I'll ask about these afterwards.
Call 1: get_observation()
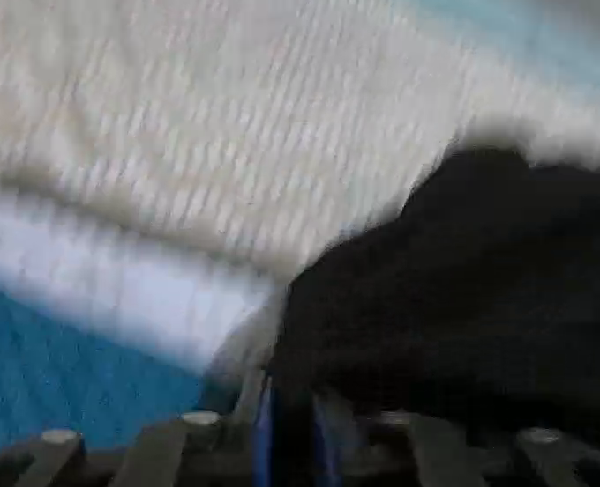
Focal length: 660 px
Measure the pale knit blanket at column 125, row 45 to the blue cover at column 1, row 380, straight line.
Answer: About 20.1 cm.
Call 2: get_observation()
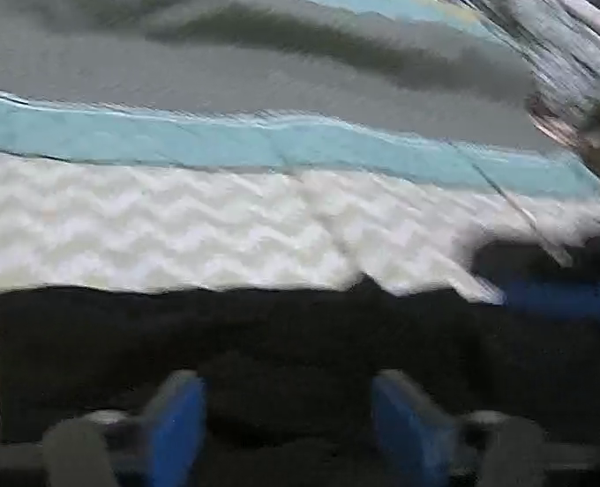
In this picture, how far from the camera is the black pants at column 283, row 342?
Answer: About 31.6 cm.
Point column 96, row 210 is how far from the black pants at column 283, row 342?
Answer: About 15.9 cm.
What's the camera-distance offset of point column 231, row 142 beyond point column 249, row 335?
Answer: About 21.6 cm.
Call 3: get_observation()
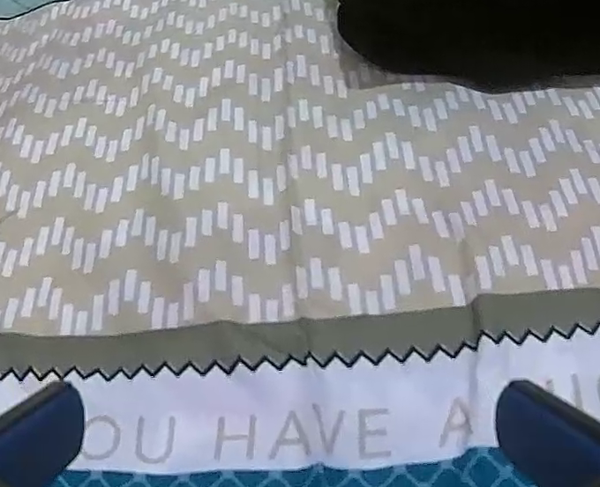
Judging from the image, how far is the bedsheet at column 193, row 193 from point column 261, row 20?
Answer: About 13.8 cm.
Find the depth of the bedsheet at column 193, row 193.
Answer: About 29.6 cm.
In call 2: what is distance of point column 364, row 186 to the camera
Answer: About 52.5 cm.
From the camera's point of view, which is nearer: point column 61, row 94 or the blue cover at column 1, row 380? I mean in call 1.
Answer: The blue cover at column 1, row 380.
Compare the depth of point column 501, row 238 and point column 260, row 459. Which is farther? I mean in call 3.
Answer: Point column 501, row 238.
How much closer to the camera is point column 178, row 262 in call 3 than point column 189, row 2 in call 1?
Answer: 10.9 cm.
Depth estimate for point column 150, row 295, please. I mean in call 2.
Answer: About 31.4 cm.
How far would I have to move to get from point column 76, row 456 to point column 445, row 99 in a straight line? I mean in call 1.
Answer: About 35.9 cm.
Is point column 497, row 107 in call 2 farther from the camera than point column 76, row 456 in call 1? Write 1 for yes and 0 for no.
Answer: 1
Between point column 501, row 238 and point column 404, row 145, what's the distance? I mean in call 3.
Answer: About 6.7 cm.
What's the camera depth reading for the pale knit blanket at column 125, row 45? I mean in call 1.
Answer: About 34.1 cm.
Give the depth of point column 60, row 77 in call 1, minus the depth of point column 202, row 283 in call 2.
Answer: -6.2 cm.
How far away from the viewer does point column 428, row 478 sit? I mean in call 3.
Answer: About 20.1 cm.
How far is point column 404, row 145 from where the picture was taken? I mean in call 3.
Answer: About 29.4 cm.
